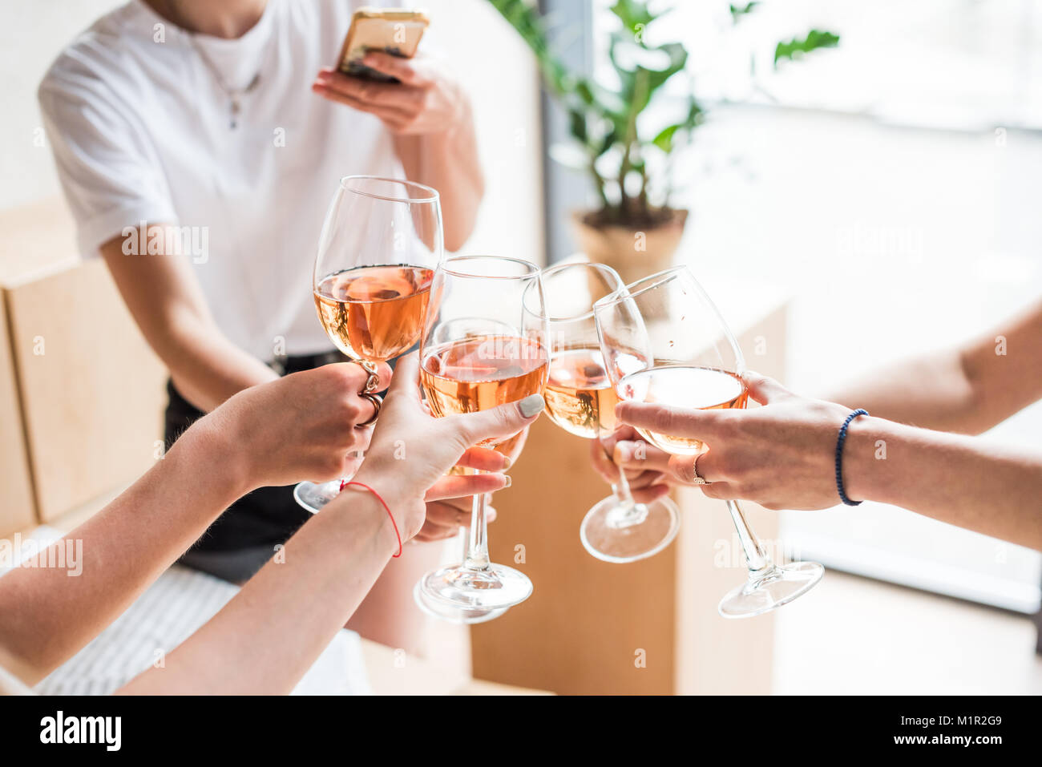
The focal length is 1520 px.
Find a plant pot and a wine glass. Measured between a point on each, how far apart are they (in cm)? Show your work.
Plant pot: at (631, 245), depth ≈ 174.4 cm
Wine glass: at (478, 381), depth ≈ 99.5 cm
Offset across the image ≈ 21.9 cm
Depth offset = 174.4 − 99.5 = 74.9 cm
Total distance = √(offset across the image² + depth offset²) = √(21.9² + 74.9²) = 78.0 cm
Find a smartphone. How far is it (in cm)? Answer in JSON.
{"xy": [381, 38], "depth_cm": 127.7}
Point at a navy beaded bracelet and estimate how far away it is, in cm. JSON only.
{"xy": [840, 458], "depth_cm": 100.0}
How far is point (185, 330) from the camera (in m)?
1.323
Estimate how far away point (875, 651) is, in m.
2.094
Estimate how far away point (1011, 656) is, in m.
2.061
